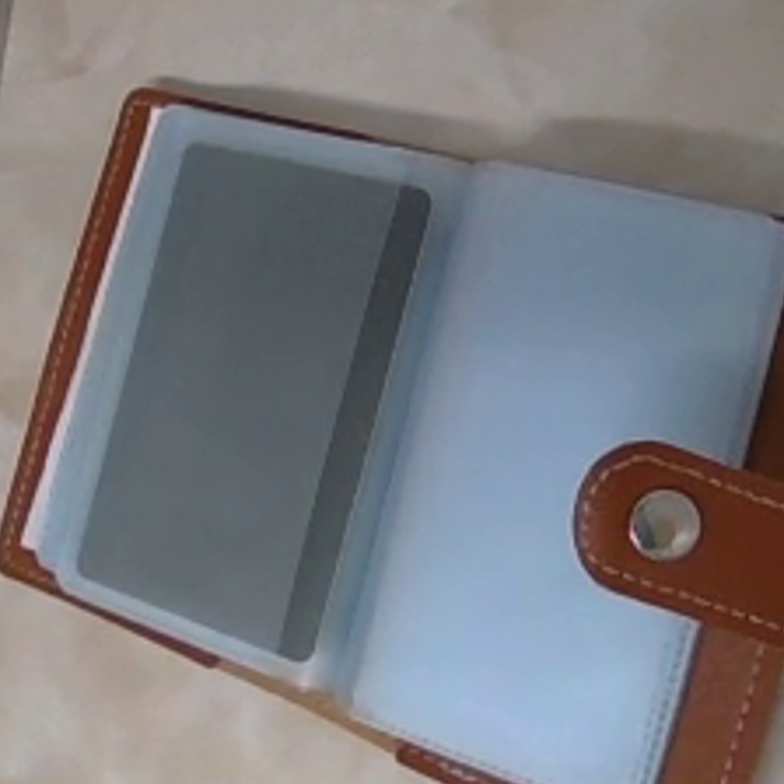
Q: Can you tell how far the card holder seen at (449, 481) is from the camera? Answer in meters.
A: 0.229 meters
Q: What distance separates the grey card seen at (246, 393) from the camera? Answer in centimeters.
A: 25.1 centimeters
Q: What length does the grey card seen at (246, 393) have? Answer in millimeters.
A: 86 millimeters
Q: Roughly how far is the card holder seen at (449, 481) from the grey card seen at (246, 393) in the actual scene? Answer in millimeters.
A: 45 millimeters
